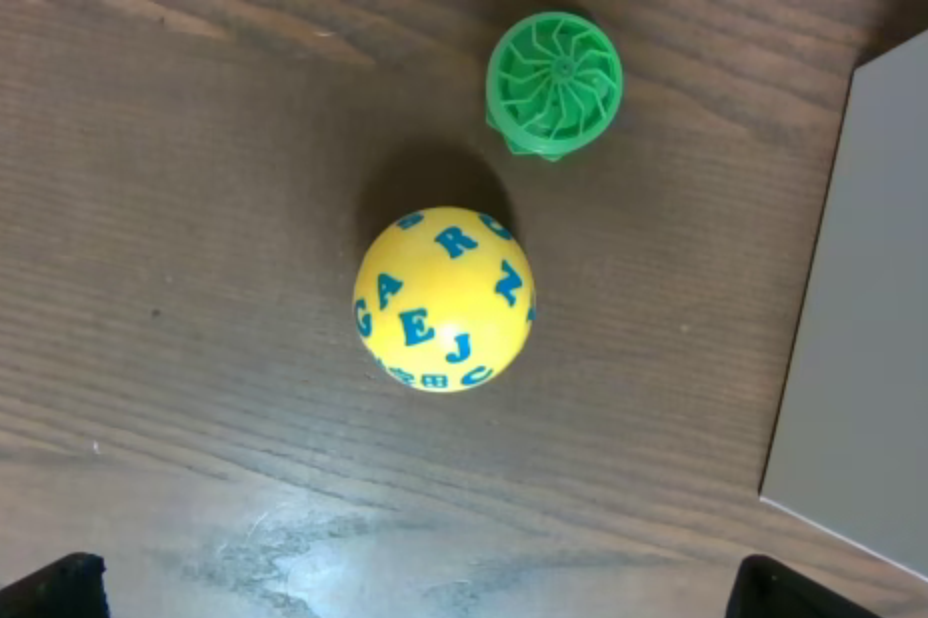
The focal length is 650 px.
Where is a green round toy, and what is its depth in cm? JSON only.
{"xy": [553, 91], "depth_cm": 24.3}
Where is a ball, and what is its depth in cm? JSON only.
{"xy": [447, 297], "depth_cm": 20.8}
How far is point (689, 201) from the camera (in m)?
0.272
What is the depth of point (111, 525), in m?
0.274
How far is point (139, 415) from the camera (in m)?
0.272
